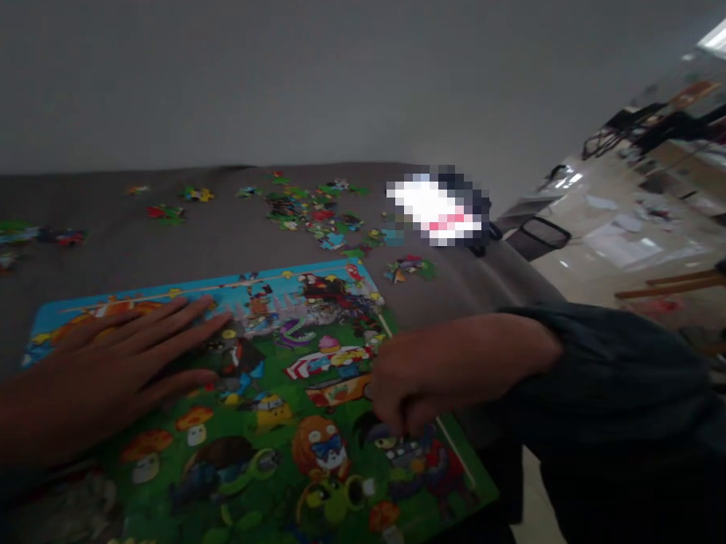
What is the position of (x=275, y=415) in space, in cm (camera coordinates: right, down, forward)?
(-6.8, 14.8, 19.1)

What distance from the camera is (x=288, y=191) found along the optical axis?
378 mm

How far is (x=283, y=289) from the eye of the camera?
26.9 centimetres

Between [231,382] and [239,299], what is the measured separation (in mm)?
99

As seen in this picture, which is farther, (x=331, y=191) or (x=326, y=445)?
(x=331, y=191)

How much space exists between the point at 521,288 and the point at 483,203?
161mm

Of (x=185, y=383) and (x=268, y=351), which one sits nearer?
(x=185, y=383)

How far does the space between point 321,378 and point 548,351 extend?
17.0cm

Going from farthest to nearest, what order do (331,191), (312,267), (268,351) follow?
(331,191) > (312,267) > (268,351)

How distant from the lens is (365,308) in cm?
27.1

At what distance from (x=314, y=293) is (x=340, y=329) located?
0.195ft

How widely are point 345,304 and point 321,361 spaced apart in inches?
3.10

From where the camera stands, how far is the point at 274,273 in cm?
27.9

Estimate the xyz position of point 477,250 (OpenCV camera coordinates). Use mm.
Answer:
(160, -40, 364)

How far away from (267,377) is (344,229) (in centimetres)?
24.3

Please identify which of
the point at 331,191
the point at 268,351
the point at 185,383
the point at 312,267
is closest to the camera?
the point at 185,383

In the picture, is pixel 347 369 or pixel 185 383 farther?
pixel 347 369

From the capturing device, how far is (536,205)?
4.204 feet

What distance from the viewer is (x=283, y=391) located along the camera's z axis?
0.670 ft

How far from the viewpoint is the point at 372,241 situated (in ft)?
1.12

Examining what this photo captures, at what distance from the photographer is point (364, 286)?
0.960 ft

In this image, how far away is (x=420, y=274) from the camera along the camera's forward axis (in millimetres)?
325

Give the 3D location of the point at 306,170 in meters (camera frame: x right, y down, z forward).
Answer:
(-0.090, -0.214, 0.410)
